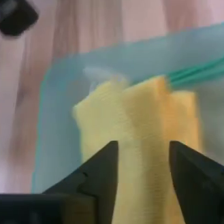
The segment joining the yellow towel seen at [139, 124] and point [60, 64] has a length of 0.142 m.
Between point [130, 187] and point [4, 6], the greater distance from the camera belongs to point [4, 6].
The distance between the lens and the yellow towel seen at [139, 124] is 0.140 m.
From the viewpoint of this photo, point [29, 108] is 0.242 m away.
